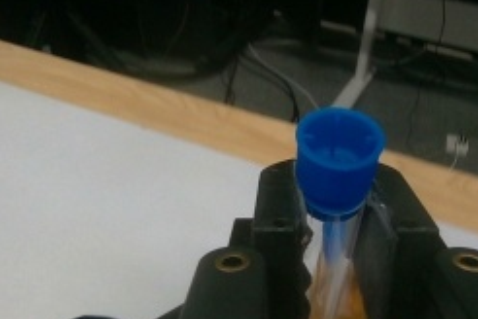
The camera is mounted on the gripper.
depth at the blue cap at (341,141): 81mm
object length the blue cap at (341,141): 20mm
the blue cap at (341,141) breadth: 14mm
